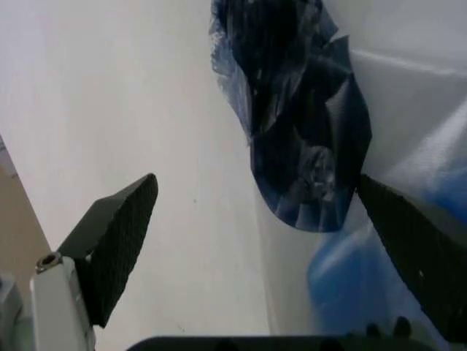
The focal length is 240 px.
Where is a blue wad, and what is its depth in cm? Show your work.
Position in the image: (286, 78)
Edges: (241, 124), (359, 91)
Size in the image = √((359 − 241)² + (124 − 91)²) = 123 px
Real size ≈ 5.3 cm
Depth = focal length × real size / size in the image = 240 × 5.3 / 123 = 10.3 cm
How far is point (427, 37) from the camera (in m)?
0.10
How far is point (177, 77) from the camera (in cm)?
19.5
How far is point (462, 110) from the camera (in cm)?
9.1
